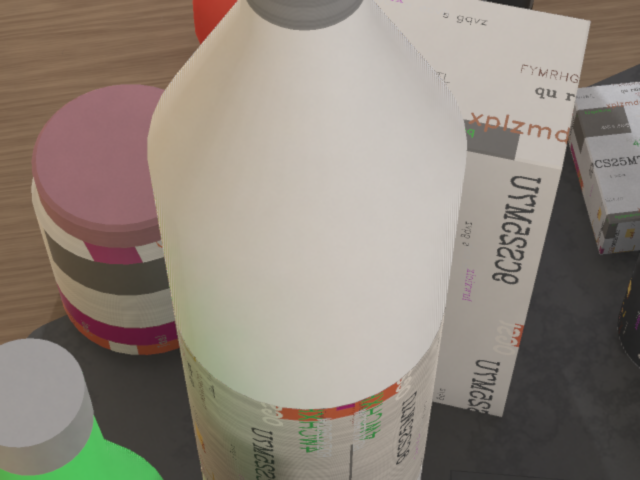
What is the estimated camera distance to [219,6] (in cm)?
65.0

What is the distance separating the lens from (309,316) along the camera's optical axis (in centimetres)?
38.8

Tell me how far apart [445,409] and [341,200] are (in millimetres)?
264

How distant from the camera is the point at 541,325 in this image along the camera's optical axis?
0.63 m

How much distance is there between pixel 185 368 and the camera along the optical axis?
474 mm

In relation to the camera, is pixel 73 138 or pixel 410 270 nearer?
pixel 410 270

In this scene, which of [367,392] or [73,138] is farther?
[73,138]

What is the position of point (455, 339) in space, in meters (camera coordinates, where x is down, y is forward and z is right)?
(0.039, 0.560, 0.053)

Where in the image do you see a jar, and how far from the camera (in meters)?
(105, 219), 0.540 meters

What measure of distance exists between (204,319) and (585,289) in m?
0.27

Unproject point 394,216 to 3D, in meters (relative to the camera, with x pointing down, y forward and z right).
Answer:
(-0.006, 0.369, 0.019)

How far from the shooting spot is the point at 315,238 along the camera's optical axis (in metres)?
0.36

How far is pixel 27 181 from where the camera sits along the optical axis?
2.211 ft

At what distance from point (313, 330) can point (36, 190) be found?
211mm

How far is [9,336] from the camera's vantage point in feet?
2.06

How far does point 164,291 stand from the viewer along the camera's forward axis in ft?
1.89

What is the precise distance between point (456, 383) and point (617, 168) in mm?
130

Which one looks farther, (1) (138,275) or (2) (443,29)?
(1) (138,275)
